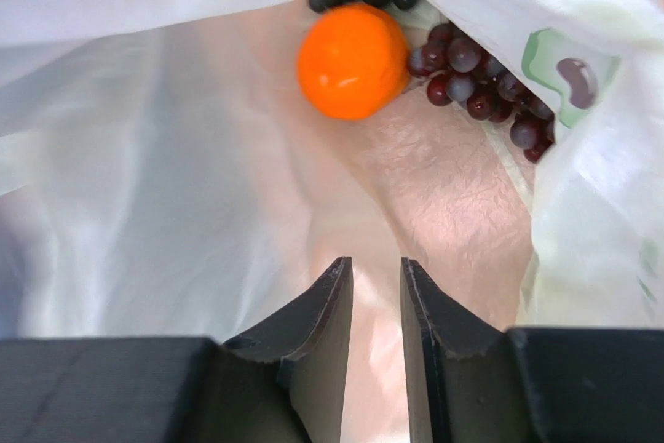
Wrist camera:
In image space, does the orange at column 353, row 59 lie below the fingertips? No.
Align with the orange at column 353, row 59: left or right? Left.
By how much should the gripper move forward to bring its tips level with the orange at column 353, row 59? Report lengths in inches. About 6.8 inches.
